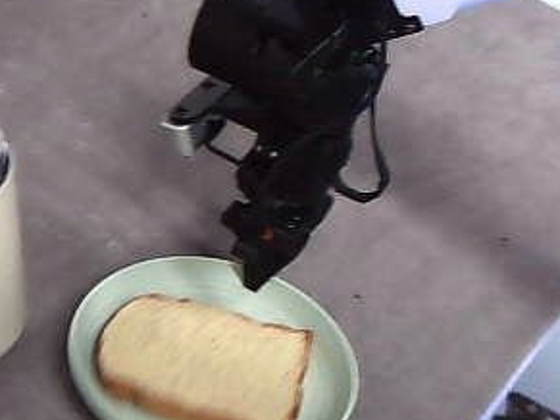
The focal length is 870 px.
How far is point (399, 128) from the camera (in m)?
0.837
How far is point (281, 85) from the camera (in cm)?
52.3
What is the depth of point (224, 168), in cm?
77.4
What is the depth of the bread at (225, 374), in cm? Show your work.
Actual size ~ 14.4 cm
Edges: (99, 340), (301, 395)
Size in the image = sqrt((301 - 99)**2 + (395 - 340)**2) = 209 px
Distance = focal length * actual size / size in the image = 870 * 14.4 / 209 = 59.9 cm
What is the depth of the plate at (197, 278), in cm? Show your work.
Actual size ~ 20.4 cm
Edges: (72, 319), (349, 412)
Size in the image = sqrt((349 - 72)**2 + (412 - 319)**2) = 292 px
Distance = focal length * actual size / size in the image = 870 * 20.4 / 292 = 60.8 cm
